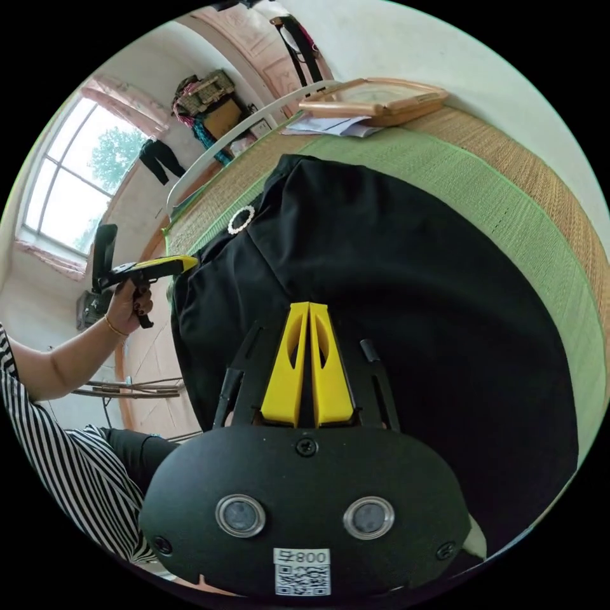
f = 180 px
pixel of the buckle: (x=241, y=220)
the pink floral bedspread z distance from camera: no pink floral bedspread in view
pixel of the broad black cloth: (x=413, y=305)
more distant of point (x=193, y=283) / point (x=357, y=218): point (x=193, y=283)
